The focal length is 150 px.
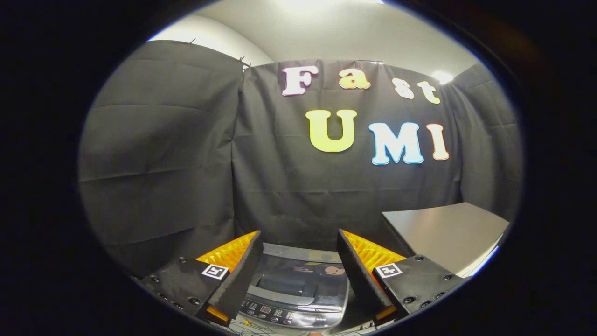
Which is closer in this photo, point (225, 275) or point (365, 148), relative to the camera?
point (225, 275)

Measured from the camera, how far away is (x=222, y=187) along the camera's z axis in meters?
0.81

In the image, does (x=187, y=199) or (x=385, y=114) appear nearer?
(x=187, y=199)

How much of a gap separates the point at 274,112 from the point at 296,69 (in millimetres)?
484

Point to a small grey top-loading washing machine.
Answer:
(298, 291)

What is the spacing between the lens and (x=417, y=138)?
775mm

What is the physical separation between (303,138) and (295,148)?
91mm

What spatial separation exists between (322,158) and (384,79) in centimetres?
88.6

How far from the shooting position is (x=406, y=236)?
217mm

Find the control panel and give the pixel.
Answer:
(280, 317)

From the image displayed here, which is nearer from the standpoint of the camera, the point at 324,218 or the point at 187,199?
the point at 187,199

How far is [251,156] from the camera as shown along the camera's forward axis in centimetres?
90.5

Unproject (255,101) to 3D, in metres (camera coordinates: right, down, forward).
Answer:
(-0.332, -0.587, 0.918)

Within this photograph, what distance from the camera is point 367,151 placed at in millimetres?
892

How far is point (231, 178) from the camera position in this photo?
0.87 m

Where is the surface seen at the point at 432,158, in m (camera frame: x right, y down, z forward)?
(0.867, -0.118, 0.746)

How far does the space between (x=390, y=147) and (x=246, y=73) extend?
125.5 centimetres

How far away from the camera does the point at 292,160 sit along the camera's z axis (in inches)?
37.08

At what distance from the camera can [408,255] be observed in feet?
0.55
